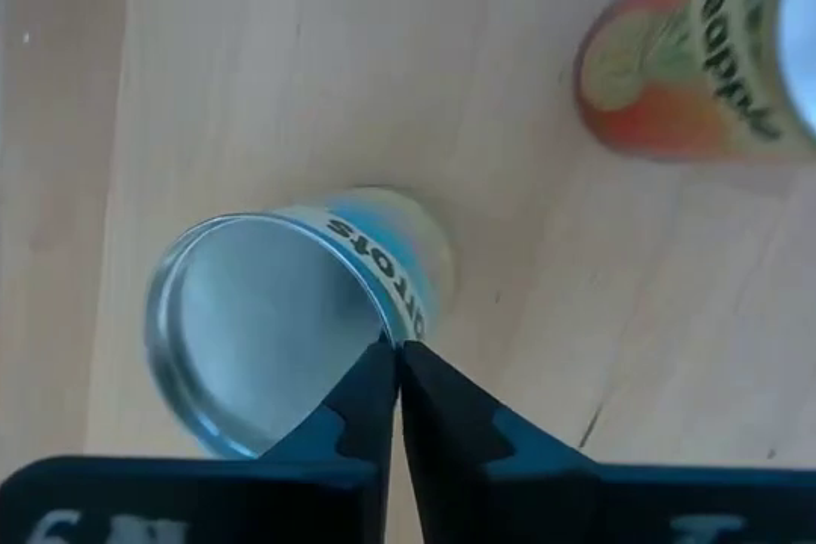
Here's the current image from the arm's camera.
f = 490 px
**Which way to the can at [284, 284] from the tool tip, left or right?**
left

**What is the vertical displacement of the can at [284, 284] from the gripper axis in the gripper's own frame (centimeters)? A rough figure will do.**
up: 1 centimetre

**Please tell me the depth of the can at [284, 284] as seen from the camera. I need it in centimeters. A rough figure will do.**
12 centimetres

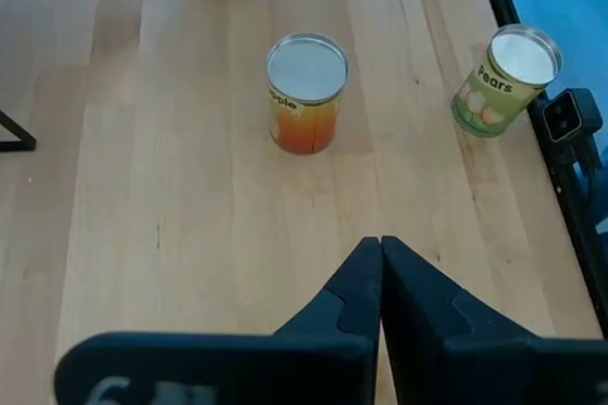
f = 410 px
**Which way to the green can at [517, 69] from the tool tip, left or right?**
right

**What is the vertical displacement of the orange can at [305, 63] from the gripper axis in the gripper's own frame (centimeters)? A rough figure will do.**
up: 3 centimetres

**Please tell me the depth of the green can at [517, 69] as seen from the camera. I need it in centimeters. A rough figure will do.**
36 centimetres

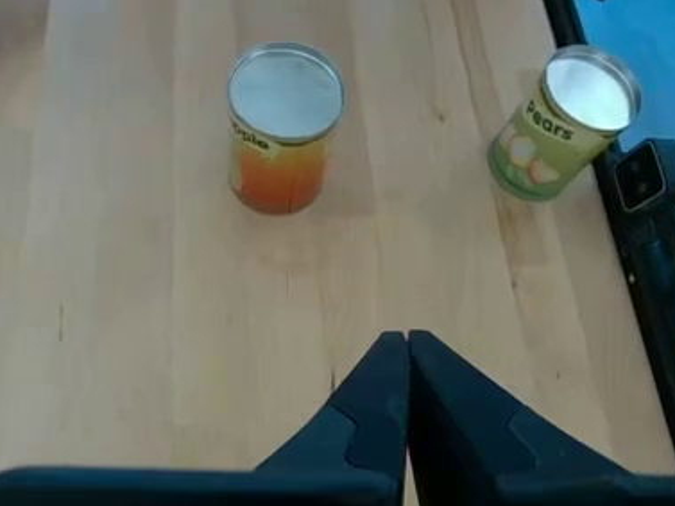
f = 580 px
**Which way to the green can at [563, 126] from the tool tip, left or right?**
right

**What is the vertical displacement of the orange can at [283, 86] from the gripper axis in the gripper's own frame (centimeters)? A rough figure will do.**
up: 3 centimetres

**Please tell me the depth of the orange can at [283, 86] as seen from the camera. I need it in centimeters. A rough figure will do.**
33 centimetres

